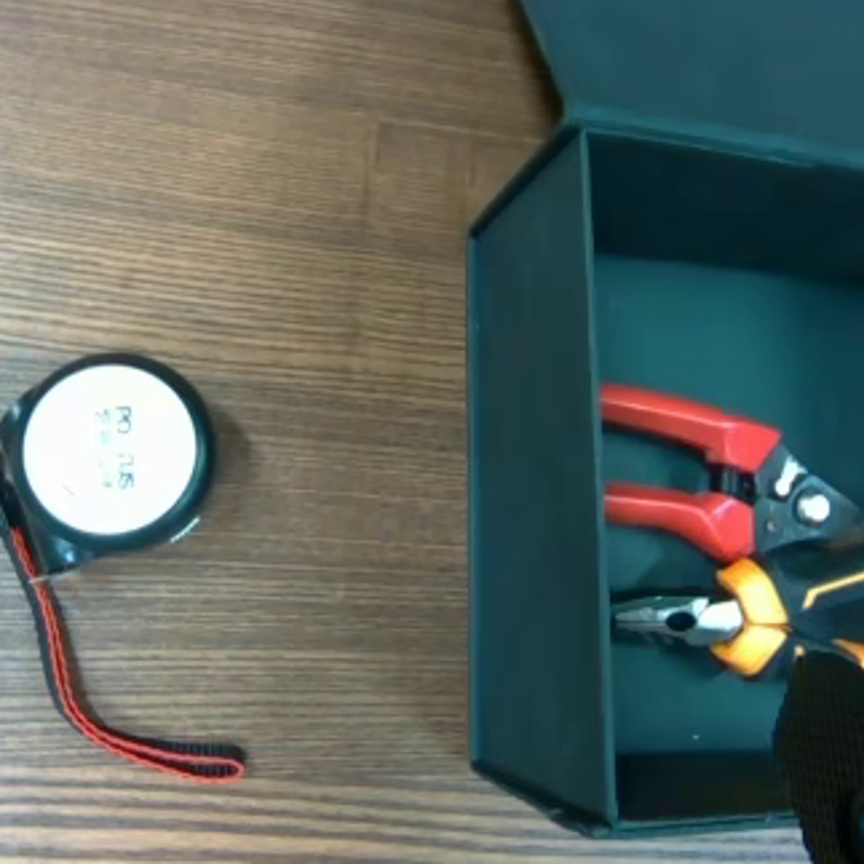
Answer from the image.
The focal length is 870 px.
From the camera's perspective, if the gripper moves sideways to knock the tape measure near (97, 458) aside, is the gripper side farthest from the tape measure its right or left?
right
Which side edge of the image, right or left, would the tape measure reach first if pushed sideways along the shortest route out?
left
